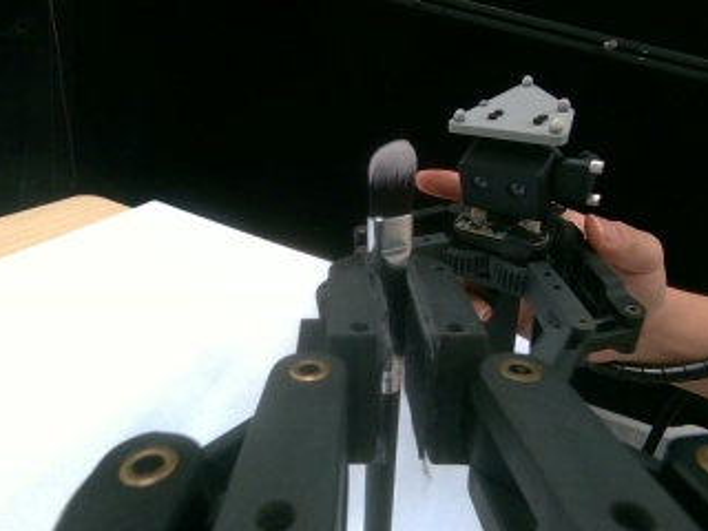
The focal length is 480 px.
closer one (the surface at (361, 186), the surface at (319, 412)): surface at (319, 412)
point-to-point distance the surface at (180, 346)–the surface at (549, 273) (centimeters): 27.4
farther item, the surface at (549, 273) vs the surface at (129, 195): surface at (129, 195)
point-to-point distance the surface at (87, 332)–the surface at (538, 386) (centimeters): 36.7
